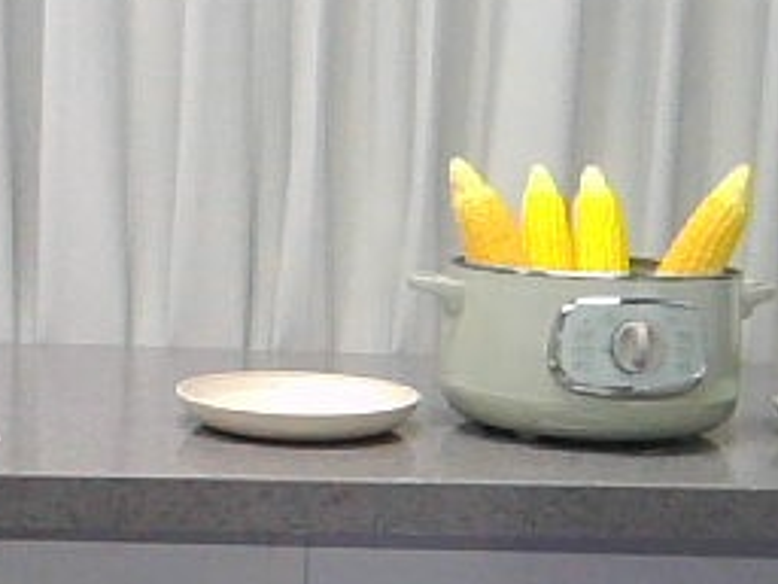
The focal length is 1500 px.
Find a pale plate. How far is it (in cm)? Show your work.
Pixel: (247, 403)
Opposite edges: (189, 406), (414, 406)
Span in pixels = 414 - 189 = 225 px
True span ≈ 17.4 cm
Distance from the camera = focal length × true span / span in pixels = 1500 × 17.4 / 225 = 116.0 cm
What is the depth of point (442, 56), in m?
1.614
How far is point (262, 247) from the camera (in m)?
1.638
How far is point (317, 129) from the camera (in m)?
1.617
